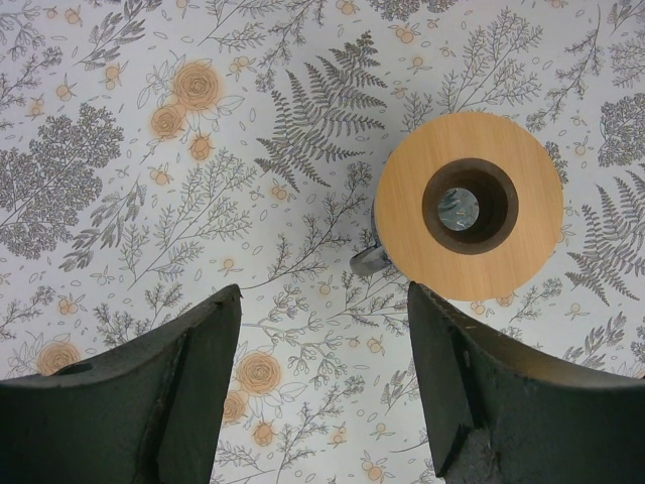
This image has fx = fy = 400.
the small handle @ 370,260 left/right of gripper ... Right
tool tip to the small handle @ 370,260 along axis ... 10.3 cm
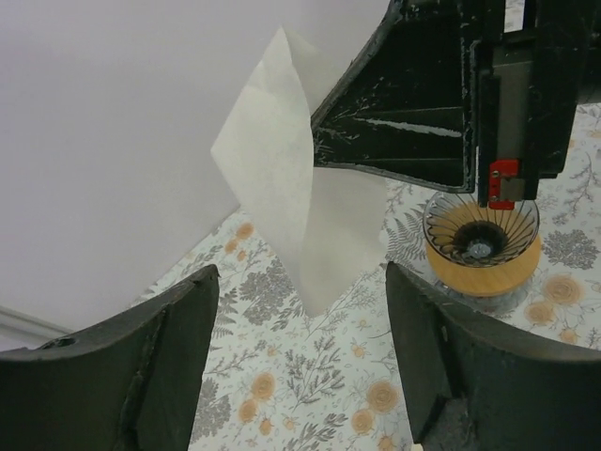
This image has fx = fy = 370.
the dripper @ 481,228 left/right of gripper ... Right
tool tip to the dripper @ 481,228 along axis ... 19.5 cm
